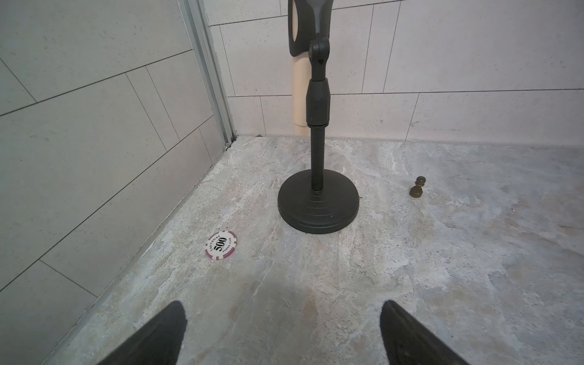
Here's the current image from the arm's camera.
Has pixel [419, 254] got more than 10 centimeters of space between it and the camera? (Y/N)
Y
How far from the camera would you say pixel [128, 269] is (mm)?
about 276 millimeters
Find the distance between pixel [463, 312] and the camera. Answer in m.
about 0.175 meters
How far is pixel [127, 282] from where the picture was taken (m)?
about 0.240 meters
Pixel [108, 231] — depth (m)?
about 0.276 meters
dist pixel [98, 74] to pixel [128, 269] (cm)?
about 23.6 centimeters
